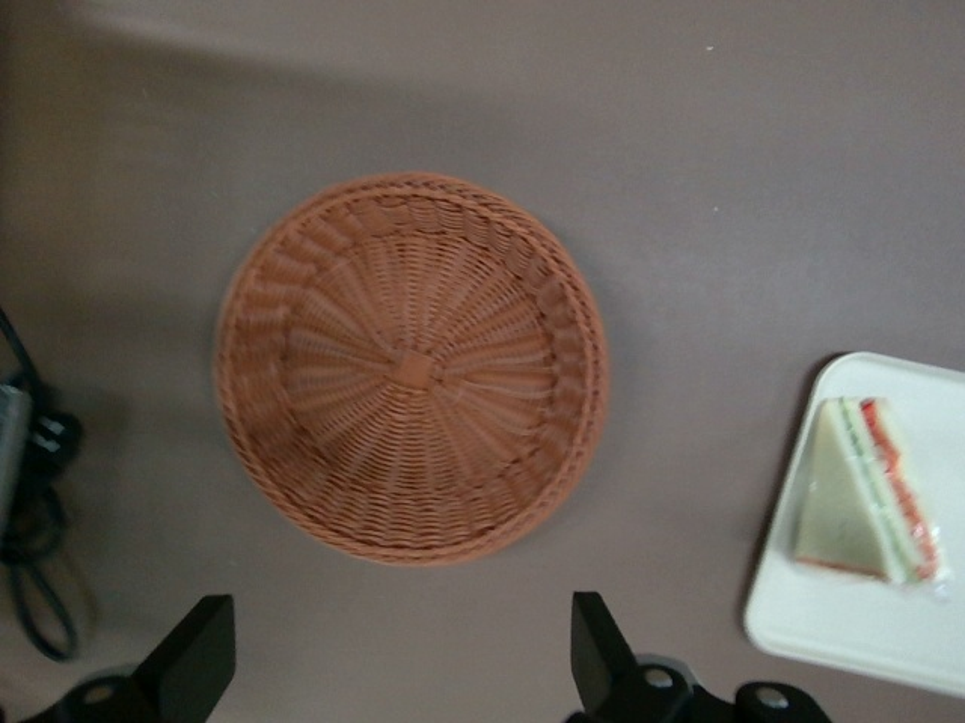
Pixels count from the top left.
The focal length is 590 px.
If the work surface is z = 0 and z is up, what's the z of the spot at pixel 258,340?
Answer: It's 3.4 centimeters up.
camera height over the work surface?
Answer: It's 48.1 centimeters up.
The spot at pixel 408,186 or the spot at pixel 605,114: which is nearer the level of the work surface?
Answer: The spot at pixel 605,114 is lower.
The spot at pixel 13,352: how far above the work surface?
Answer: Its height is 0.0 centimeters.
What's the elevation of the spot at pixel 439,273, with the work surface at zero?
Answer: Its height is 1.6 centimeters.
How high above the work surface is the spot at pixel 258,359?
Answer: Its height is 3.2 centimeters.
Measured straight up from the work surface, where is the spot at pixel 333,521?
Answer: Its height is 4.2 centimeters.
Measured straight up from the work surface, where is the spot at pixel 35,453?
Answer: It's 3.1 centimeters up.
